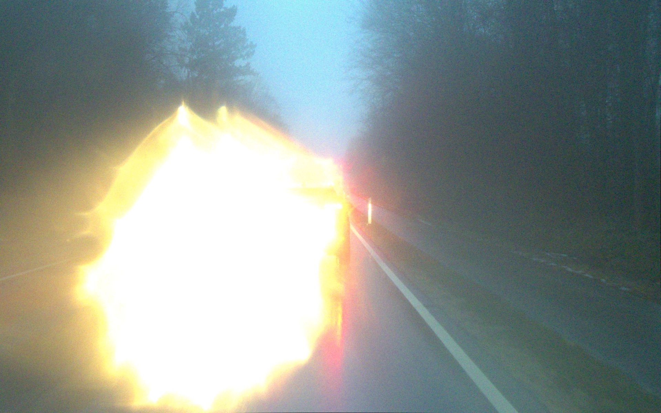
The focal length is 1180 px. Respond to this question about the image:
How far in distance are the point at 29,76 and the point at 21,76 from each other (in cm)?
40

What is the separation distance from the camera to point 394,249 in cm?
2094

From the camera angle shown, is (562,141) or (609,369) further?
(562,141)

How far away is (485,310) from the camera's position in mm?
14901

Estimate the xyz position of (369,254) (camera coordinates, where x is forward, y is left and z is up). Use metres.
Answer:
(20.79, -0.73, -0.91)

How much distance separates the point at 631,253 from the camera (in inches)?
1270

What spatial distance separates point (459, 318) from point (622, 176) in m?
31.5

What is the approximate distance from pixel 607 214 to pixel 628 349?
30374 mm

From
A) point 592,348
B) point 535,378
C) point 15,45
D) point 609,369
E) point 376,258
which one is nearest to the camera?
point 535,378

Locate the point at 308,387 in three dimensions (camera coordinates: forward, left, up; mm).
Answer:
(20837, 350, -3243)

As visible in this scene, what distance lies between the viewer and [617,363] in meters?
10.4

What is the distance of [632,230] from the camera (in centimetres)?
3449

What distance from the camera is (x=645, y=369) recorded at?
1029 centimetres

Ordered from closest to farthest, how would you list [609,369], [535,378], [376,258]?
[535,378] → [609,369] → [376,258]

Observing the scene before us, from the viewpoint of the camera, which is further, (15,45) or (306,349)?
(15,45)

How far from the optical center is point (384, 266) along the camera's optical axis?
69.4ft

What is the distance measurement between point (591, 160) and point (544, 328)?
95.1ft

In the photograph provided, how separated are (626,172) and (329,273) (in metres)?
22.6

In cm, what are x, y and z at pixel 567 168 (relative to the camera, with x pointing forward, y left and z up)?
(4085, -828, 116)

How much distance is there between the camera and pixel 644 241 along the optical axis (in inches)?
1276

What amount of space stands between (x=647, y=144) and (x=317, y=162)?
2236cm

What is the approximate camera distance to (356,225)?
21.1 meters

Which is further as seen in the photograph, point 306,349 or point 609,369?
point 306,349
